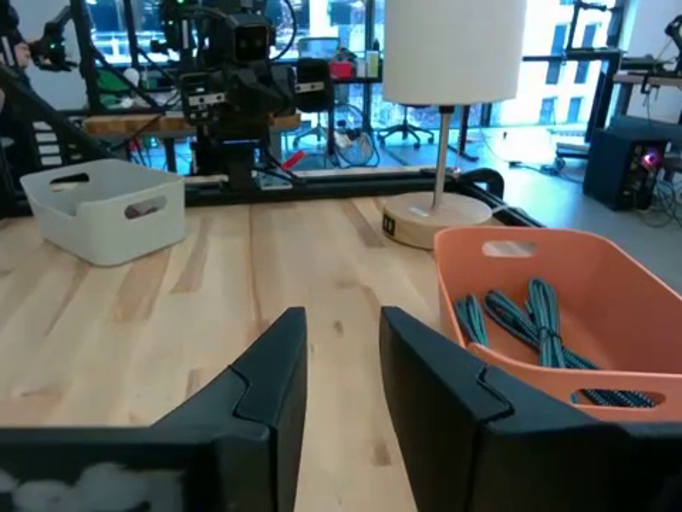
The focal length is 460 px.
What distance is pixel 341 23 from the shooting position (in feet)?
14.339

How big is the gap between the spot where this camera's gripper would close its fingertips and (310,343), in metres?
0.291

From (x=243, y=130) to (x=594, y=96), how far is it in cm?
414.1

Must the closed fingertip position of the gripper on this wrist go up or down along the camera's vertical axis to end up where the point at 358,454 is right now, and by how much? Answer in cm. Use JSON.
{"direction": "down", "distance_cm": 10.5}

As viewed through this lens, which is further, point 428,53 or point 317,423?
point 428,53

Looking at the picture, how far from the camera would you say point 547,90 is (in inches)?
174.39

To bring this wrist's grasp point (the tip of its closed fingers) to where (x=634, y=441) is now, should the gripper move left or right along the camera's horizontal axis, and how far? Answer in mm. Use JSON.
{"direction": "right", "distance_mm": 22}

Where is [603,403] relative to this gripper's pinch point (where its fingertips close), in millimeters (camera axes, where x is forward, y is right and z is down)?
(164, 146, 66)

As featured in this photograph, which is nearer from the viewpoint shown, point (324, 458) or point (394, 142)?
point (324, 458)

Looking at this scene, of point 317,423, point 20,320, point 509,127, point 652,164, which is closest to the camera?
point 317,423

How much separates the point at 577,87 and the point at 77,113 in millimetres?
4209

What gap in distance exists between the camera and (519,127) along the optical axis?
469.0 centimetres

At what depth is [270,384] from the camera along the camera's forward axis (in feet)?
0.225

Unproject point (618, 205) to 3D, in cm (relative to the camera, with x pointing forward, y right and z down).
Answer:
(335.0, 193.6, -35.3)

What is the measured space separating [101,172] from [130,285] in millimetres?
256

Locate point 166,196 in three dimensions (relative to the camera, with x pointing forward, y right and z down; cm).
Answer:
(54.2, -21.0, -7.1)

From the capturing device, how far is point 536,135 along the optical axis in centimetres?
459.7

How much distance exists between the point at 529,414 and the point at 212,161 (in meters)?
0.737

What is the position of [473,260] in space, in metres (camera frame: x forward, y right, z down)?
(0.429, 0.120, 0.004)

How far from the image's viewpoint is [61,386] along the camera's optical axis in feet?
1.091

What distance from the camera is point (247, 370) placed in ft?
0.239

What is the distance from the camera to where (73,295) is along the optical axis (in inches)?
18.02

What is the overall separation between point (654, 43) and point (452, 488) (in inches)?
188.39

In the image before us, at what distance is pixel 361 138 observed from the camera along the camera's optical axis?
4.210 meters

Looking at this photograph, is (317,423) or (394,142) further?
(394,142)

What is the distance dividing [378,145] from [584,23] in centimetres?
202.3

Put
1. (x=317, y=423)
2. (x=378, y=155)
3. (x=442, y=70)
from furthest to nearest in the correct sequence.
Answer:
1. (x=378, y=155)
2. (x=442, y=70)
3. (x=317, y=423)
